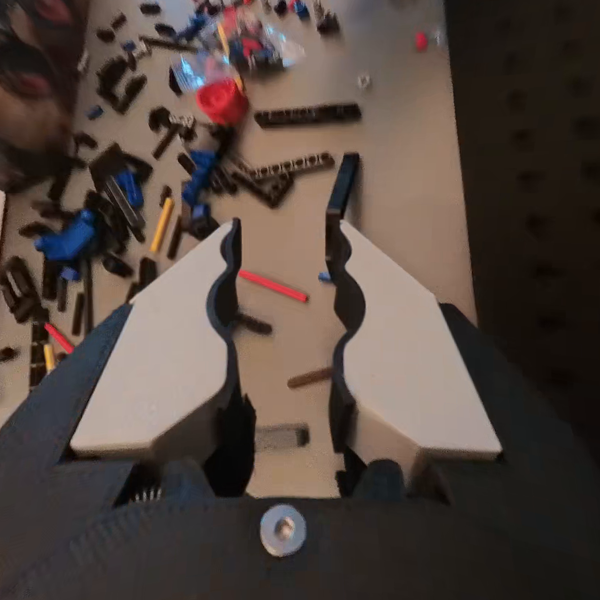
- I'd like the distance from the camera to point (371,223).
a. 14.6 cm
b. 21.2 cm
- b. 21.2 cm
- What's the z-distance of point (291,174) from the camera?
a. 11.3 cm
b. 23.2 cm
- b. 23.2 cm
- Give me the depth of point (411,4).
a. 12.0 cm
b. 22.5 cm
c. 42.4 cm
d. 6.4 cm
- b. 22.5 cm
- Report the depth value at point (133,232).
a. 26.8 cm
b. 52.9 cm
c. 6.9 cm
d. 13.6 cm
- a. 26.8 cm
